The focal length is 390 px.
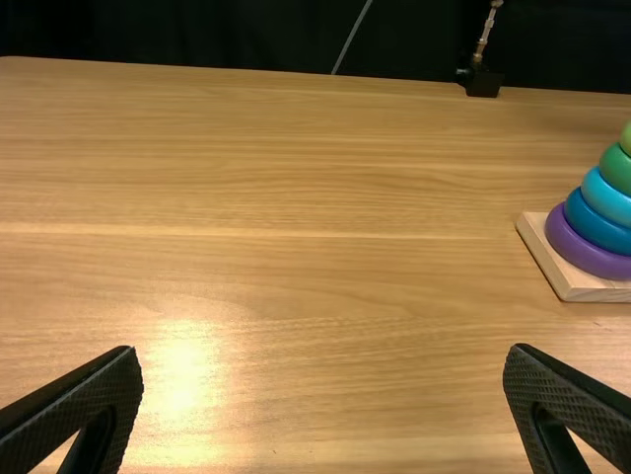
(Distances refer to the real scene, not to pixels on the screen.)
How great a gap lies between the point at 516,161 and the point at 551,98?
23.8 centimetres

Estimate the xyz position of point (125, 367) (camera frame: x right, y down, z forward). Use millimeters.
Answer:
(-38, 26, 75)

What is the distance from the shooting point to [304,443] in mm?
197

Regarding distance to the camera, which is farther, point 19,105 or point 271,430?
point 19,105

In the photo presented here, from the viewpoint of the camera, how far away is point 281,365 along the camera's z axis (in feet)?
0.748

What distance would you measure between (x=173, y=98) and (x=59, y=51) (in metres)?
0.231

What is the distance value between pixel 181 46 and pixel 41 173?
31.0 cm

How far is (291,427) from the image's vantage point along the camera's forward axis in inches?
7.97

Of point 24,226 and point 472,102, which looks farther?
point 472,102

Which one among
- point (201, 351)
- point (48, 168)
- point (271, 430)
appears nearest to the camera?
point (271, 430)

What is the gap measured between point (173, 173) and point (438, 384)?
28.8 centimetres

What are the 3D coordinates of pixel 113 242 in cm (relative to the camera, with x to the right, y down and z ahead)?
(-15.5, 0.5, 29.1)

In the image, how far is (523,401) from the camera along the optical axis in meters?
0.075

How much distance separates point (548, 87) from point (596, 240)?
47.9 cm

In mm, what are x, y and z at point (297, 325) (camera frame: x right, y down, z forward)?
(-14, 58, 249)

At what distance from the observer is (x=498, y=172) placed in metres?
0.408

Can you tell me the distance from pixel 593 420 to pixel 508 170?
0.400 m

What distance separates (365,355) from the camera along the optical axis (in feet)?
0.778

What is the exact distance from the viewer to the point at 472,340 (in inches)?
9.89

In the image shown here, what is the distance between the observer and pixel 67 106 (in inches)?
17.44

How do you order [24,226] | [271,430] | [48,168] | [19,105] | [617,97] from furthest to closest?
[617,97] > [19,105] > [48,168] > [24,226] > [271,430]

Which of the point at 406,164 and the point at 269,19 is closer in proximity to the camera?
the point at 406,164

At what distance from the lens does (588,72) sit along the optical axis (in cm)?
62.0
